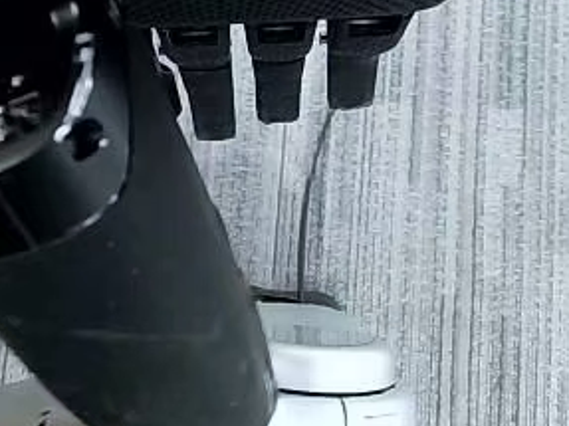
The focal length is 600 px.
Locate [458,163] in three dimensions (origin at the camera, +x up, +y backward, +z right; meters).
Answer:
(0.049, -0.604, 0.166)

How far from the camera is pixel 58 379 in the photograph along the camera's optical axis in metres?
0.08

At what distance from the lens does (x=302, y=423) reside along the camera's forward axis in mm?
259

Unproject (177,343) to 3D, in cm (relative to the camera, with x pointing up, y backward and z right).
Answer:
(-1.7, -8.0, -1.4)

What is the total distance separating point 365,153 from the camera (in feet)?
1.98

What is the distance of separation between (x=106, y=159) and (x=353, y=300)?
0.54m

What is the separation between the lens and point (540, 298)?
59.7 cm

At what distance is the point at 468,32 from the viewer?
0.61 meters

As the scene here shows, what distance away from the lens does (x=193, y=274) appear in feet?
0.25

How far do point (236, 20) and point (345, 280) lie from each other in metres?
0.53

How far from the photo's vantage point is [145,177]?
65 millimetres

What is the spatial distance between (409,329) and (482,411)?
9.5 centimetres

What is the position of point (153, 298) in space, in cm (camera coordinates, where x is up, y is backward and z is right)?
(-1.0, -7.2, -1.6)

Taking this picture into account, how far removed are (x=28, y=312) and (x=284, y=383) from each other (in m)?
0.21

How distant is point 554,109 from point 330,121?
0.694 ft

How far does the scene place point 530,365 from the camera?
0.59m

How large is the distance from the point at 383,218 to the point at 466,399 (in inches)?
7.07

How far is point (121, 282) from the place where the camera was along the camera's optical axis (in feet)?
0.22

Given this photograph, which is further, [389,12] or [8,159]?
[389,12]
